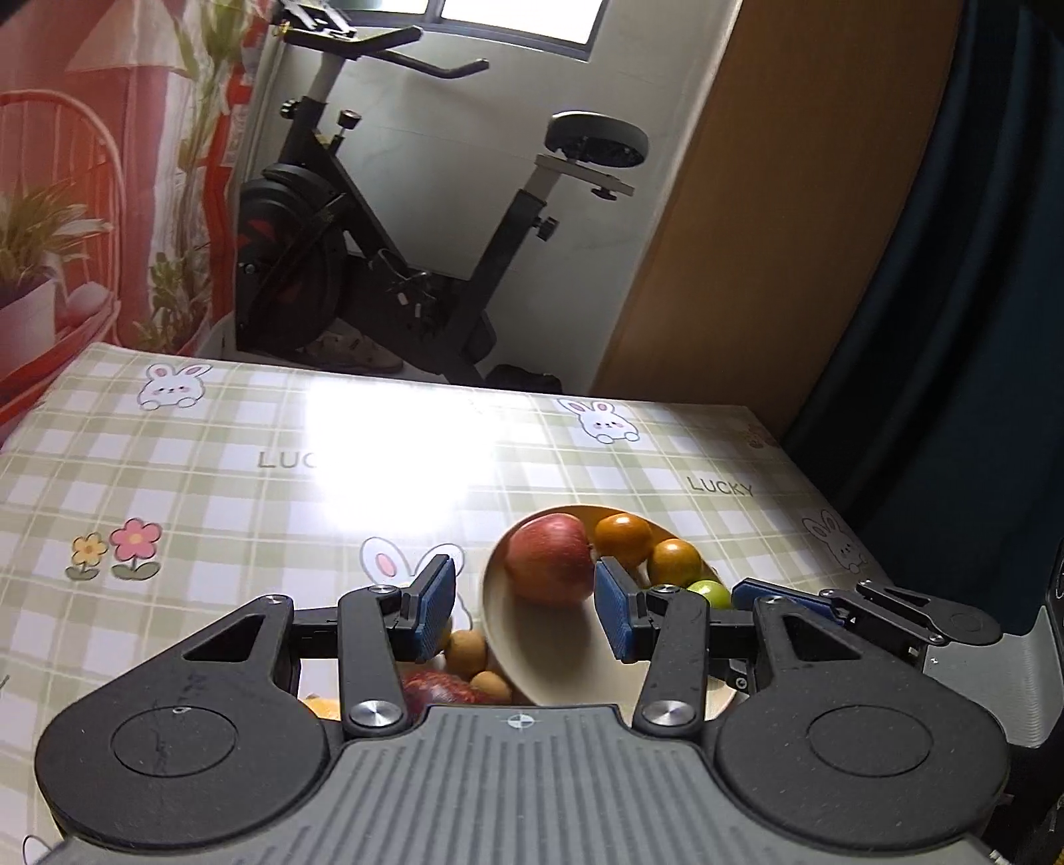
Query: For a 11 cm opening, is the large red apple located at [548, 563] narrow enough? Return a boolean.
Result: True
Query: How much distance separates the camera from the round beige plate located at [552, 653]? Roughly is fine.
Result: Looks like 30 cm.
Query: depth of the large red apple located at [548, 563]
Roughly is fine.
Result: The depth is 30 cm.
